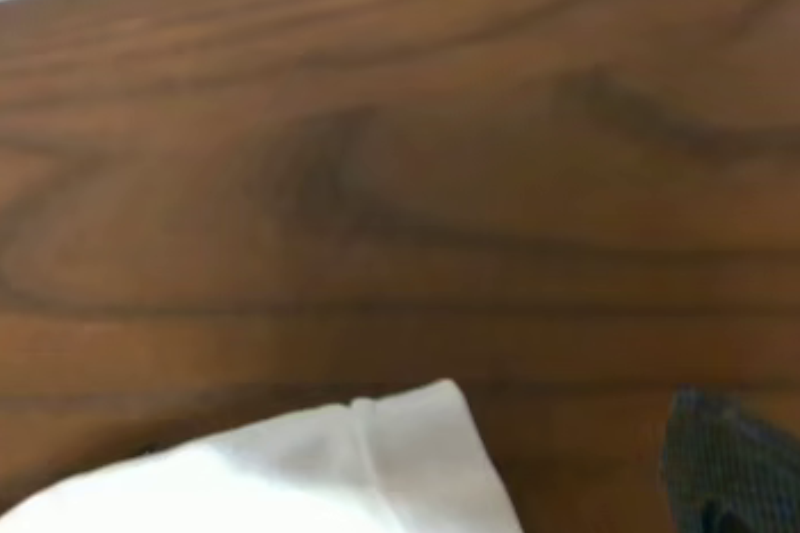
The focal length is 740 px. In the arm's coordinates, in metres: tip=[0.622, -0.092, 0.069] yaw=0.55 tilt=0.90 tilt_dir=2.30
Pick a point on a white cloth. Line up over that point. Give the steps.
White cloth: pixel (336, 493)
Going straight down, the gripper lands at: (364, 474)
Error right in the picture: about -0.007 m
Error up in the picture: about -0.003 m
Picture right, in the arm's axes = (cos(yaw), sin(yaw)) = (cos(0.55), sin(0.55)) = (0.853, 0.523)
Picture up, in the arm's axes = (-sin(yaw), cos(yaw)) = (-0.523, 0.853)
Move = error right * picture right + error up * picture up = -0.007 * (0.853, 0.523) + (-0.003) * (-0.523, 0.853) = (-0.004, -0.006) m
New position = tip + move = (0.622, -0.092) + (-0.004, -0.006) = (0.618, -0.098) m
Distance to move = sqrt((-0.004)^2 + (-0.006)^2) = 0.007 m
Already lined up (within 0.02 m)? 0.007 < 0.02, so yes
